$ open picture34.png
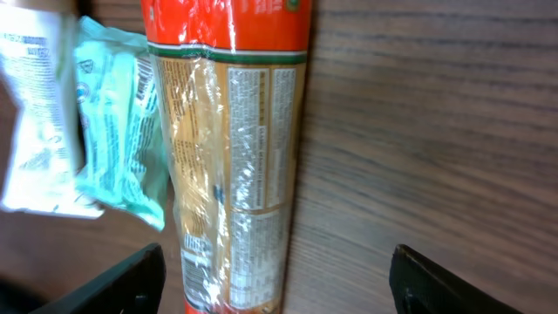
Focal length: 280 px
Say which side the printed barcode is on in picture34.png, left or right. left
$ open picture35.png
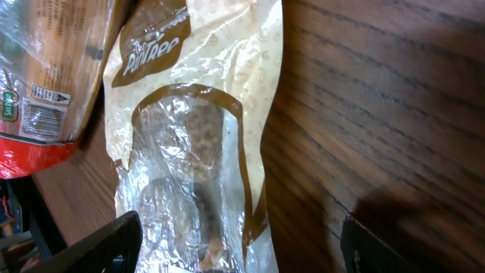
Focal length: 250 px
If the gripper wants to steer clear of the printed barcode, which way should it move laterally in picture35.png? right
